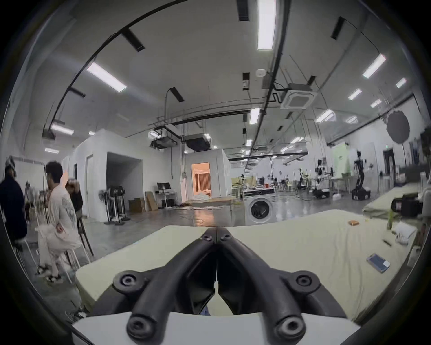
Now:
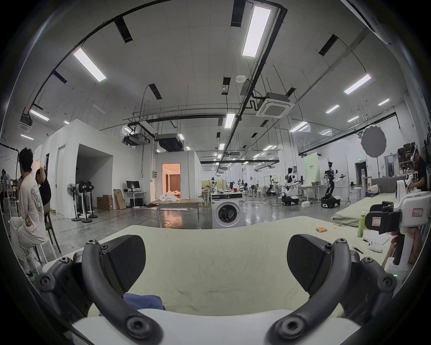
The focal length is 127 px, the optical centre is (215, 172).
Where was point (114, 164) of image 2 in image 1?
[144, 168]
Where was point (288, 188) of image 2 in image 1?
[319, 181]
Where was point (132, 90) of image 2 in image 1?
[153, 96]
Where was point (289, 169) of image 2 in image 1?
[319, 161]
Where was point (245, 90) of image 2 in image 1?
[266, 83]
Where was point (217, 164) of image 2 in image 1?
[246, 160]
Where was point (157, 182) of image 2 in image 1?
[188, 182]
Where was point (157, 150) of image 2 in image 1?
[185, 151]
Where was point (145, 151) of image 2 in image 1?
[173, 153]
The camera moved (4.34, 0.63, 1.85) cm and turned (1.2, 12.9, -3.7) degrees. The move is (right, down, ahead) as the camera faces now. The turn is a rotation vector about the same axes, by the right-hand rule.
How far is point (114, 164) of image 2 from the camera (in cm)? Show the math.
In image 1: (144, 168)
Lens distortion: too large to triangulate
Depth ≈ 446.0 cm
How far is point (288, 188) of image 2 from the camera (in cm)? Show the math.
In image 1: (319, 181)
Lens distortion: too large to triangulate
Depth ≈ 483.3 cm
